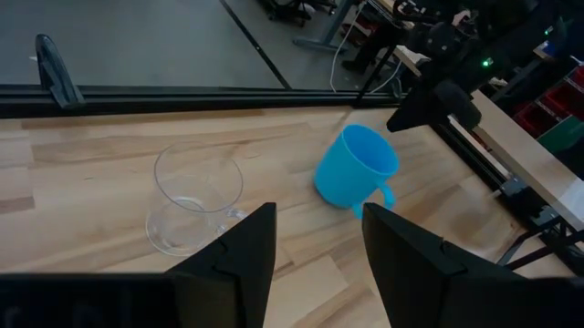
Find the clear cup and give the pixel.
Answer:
(195, 197)

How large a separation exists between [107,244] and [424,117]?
15.11 inches

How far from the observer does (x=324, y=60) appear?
286.6cm

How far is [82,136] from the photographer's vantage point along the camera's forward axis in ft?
1.015

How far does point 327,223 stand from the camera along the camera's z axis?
387mm

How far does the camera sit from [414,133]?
69.4cm

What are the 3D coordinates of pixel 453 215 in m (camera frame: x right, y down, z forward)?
(0.293, 0.089, 0.539)

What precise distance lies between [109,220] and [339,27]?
11.801 feet

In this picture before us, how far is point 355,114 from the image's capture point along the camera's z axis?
618 mm

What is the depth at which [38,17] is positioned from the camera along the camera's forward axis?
1.559 metres

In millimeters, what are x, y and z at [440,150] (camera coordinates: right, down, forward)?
(347, -38, 698)

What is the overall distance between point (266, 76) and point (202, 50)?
489 millimetres

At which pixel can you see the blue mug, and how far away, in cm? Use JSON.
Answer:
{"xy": [354, 173], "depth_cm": 36.4}

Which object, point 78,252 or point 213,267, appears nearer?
point 213,267

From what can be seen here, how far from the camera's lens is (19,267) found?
219 mm

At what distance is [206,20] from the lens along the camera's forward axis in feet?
7.778

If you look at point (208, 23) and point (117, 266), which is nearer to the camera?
point (117, 266)

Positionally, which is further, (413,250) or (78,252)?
(78,252)

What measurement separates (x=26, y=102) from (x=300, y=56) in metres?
2.611
